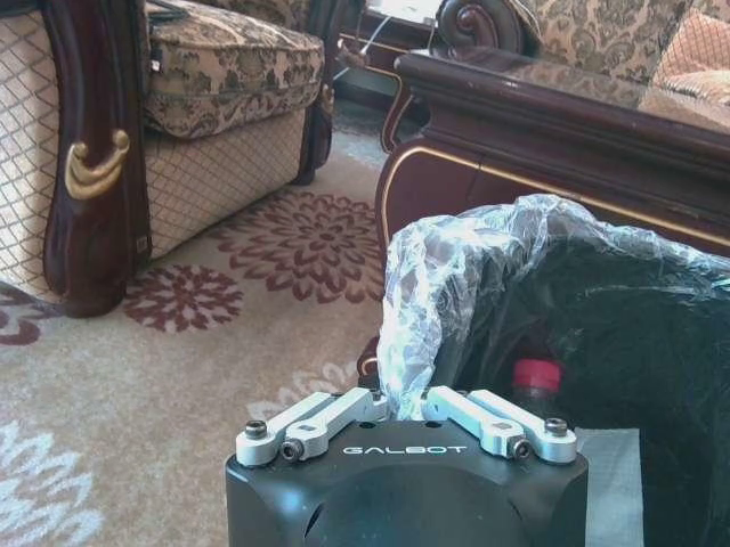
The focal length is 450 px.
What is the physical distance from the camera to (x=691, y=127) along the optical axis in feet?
1.420

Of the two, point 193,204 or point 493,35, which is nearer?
point 193,204

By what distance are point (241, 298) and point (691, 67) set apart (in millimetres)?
1919

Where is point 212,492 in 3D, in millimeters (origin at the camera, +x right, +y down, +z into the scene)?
(-192, 265, 555)

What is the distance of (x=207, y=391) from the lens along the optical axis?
2.249ft

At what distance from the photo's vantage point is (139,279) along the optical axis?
2.881 ft

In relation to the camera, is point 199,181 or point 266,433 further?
point 199,181

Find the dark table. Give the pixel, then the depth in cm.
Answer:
(548, 127), 47.8 cm

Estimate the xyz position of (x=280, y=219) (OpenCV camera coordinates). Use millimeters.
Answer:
(-236, -164, 1216)

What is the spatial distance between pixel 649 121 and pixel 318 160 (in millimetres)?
1085

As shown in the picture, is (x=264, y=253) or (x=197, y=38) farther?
(x=264, y=253)

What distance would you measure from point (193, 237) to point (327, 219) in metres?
0.375

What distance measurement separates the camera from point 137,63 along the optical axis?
2.127 feet

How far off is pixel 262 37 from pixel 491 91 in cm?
58.2

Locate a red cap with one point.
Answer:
[538,376]

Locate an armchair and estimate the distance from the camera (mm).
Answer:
(172,136), 790 mm

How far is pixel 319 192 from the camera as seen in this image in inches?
55.89

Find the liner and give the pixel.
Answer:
(456, 285)

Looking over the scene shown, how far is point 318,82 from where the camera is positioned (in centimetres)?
109.5

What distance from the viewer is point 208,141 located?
0.881m

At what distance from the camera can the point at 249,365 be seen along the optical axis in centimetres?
74.8
